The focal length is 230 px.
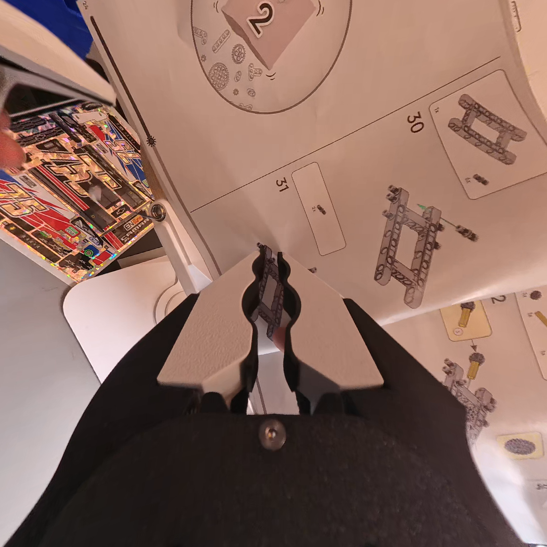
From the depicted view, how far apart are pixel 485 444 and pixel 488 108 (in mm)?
190

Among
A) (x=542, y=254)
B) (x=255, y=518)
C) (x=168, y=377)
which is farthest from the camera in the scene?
(x=542, y=254)

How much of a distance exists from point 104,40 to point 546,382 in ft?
1.044

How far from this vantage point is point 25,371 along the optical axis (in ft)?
0.679

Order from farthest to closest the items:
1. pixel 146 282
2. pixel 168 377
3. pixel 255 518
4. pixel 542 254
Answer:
1. pixel 146 282
2. pixel 542 254
3. pixel 168 377
4. pixel 255 518

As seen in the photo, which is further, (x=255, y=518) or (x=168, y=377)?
(x=168, y=377)

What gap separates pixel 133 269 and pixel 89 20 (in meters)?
0.216

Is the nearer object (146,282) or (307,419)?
(307,419)

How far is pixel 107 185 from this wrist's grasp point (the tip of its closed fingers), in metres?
0.260

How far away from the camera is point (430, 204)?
115 millimetres

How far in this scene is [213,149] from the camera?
0.139 metres

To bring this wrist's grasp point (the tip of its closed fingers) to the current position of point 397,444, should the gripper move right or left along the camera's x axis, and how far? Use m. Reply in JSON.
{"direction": "right", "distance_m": 0.026}

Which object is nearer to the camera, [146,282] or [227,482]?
[227,482]

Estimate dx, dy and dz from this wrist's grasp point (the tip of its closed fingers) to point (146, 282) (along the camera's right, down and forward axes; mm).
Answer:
(-160, 25, 137)

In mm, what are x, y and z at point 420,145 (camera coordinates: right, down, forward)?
(73, -64, 114)

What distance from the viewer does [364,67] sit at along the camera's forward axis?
4.49 inches

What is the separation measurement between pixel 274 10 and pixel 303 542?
0.638 ft

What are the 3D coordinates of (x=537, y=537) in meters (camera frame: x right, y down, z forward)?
(0.209, 0.209, 0.182)

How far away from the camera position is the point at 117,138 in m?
0.302

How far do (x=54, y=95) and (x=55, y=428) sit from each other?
35.4 cm

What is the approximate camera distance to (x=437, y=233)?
115mm

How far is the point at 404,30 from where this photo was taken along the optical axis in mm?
108

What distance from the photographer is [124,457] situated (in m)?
0.046

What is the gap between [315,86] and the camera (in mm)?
121

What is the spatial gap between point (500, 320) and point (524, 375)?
0.036 metres

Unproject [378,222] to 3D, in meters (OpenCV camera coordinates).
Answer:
(0.057, -0.027, 0.124)

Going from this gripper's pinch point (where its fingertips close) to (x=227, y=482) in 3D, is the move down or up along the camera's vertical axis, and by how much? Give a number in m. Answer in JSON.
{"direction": "down", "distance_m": 0.053}
